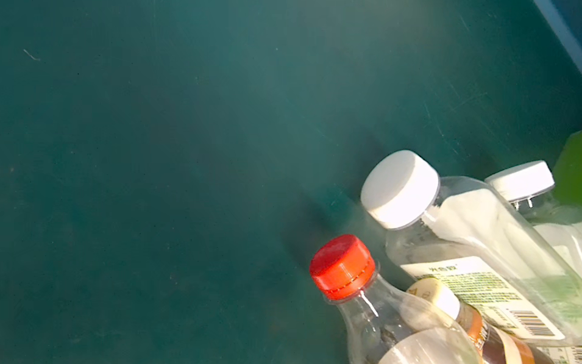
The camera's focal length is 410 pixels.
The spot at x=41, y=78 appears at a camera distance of 0.169 m.
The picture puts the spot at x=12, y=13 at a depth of 0.168 m.
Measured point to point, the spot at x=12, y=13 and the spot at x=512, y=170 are 0.325 m apart.
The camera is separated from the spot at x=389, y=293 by 0.206 m.
